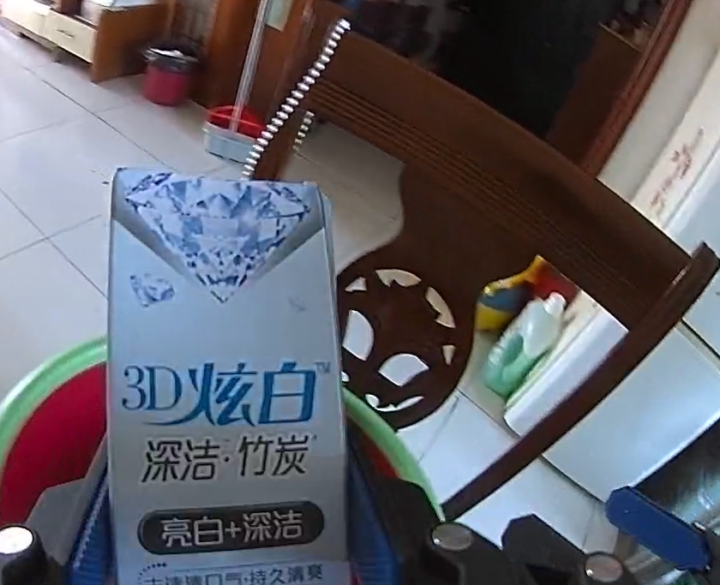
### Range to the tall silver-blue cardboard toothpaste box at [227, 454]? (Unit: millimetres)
The camera is separated from the tall silver-blue cardboard toothpaste box at [227, 454] by 91 mm.

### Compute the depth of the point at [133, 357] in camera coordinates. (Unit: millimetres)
Seen from the camera, the point at [133, 357] lies at a depth of 87 mm.

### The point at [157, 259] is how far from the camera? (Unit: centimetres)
The camera is separated from the point at [157, 259] by 9.3 cm.

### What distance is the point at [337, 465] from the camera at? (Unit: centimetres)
The point at [337, 465] lies at roughly 9.9 cm from the camera.

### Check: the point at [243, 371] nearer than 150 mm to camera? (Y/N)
Y

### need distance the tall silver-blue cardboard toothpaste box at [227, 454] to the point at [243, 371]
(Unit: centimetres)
As the crow flies, the tall silver-blue cardboard toothpaste box at [227, 454] to the point at [243, 371] is 1.6 cm.

